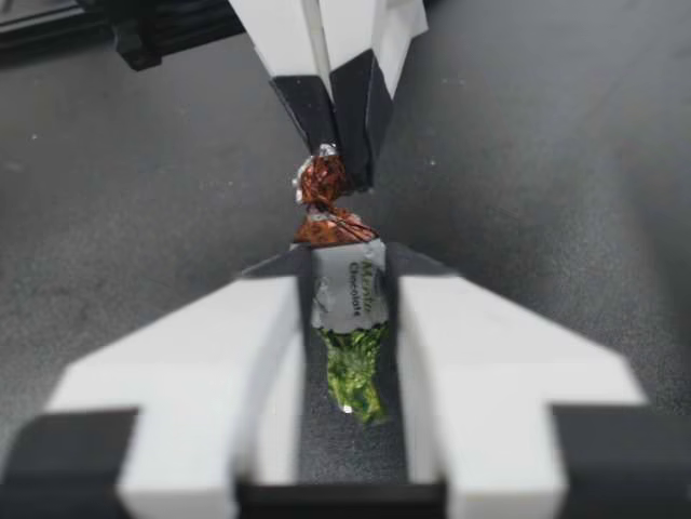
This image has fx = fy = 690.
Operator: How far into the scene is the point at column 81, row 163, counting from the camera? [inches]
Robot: 18.8in
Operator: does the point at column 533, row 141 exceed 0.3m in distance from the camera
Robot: yes
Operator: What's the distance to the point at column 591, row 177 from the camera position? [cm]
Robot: 38.6cm
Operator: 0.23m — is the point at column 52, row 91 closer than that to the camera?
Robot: no
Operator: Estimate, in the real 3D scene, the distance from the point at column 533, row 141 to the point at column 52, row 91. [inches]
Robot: 14.4in
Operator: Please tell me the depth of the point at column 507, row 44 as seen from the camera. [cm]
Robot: 46.4cm
